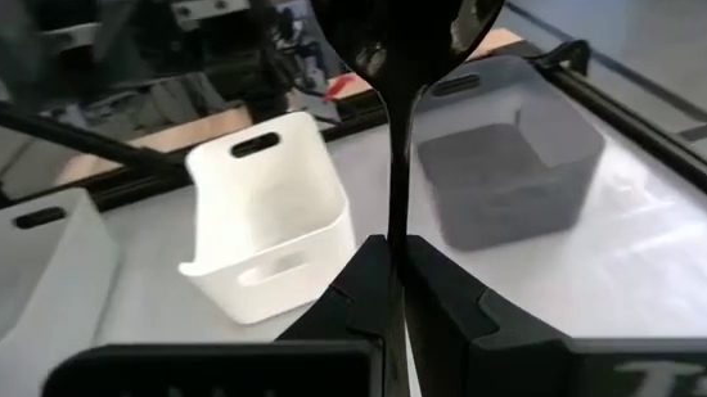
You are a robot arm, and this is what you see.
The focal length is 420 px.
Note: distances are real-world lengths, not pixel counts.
(1) Point (625, 17) and point (318, 150): distance? Roughly is fine.
Solution: ~2.86 m
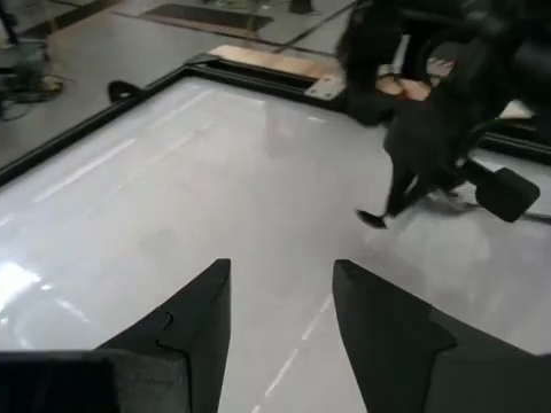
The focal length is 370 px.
(2) Point (297, 104) and point (341, 122): distance? Roughly is fine.
Solution: ~0.10 m
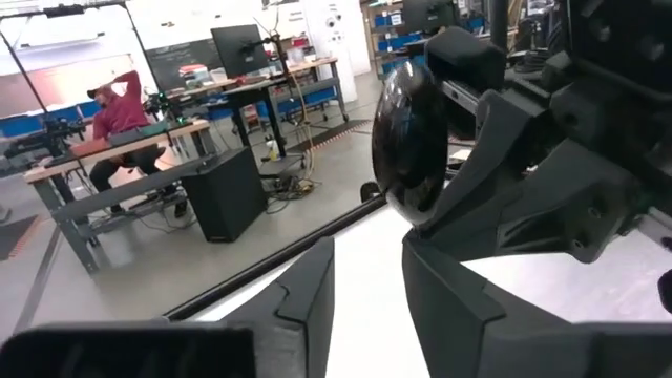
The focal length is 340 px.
(3) Point (103, 244) and point (654, 39): distance? Roughly is fine.
Solution: ~3.75 m
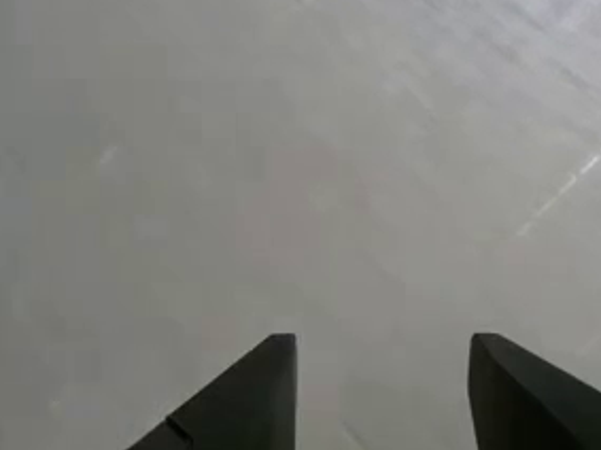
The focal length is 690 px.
(4) Point (217, 293) and point (366, 251): distance? Roughly is fine.
Solution: ~0.04 m
